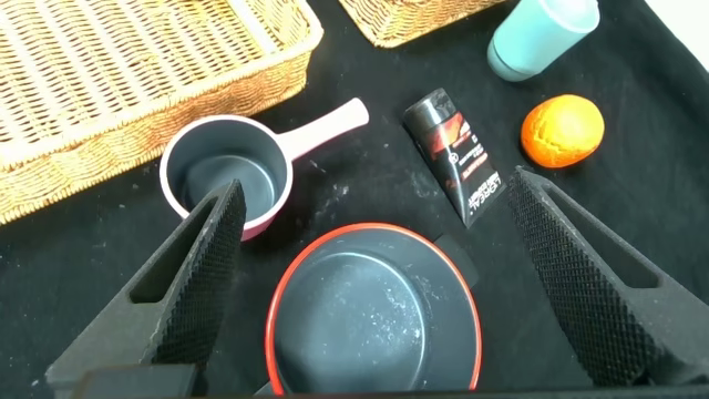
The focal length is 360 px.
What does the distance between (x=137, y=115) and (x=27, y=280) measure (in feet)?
0.442

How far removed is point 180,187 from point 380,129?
0.640 feet

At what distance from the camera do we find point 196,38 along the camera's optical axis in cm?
33.1

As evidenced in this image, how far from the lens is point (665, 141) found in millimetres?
495

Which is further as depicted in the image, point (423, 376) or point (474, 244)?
point (474, 244)

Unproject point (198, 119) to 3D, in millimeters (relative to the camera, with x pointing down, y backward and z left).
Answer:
(-62, -279, 116)

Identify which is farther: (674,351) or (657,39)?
(657,39)

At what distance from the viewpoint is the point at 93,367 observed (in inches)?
2.48

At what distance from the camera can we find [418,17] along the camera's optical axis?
38.1 centimetres

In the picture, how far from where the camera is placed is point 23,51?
28.0 centimetres

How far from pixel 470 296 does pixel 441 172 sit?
5.26 inches

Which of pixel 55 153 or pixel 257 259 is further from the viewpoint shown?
pixel 257 259

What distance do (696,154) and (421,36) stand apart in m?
0.433

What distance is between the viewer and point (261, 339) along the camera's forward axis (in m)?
0.265

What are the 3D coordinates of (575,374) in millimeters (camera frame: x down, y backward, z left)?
(163, -329, -212)

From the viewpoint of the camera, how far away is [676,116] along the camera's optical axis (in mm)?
521

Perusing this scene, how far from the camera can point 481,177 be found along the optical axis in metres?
0.359
